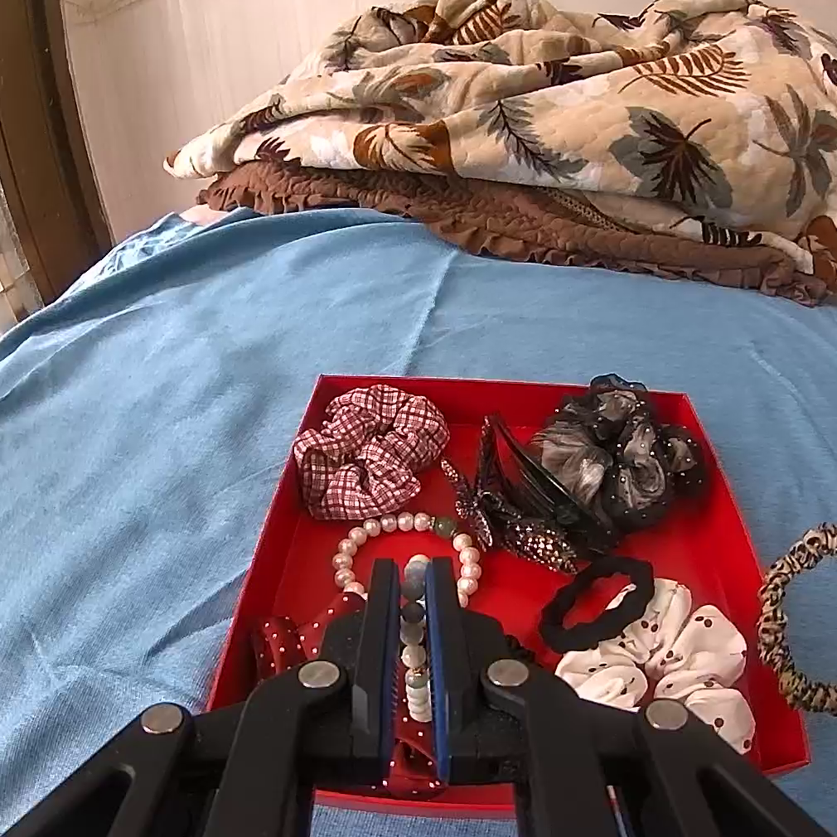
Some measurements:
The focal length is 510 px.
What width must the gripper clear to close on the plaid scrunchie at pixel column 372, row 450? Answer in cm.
around 9.0cm

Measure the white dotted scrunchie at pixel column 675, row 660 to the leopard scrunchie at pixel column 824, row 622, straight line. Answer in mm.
around 125mm

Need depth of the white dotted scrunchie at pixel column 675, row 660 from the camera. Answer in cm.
around 17.4cm

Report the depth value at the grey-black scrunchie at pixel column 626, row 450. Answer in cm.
around 24.2cm

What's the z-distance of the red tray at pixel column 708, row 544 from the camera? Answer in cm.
around 24.3cm

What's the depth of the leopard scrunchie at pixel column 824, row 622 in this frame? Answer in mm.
around 201mm

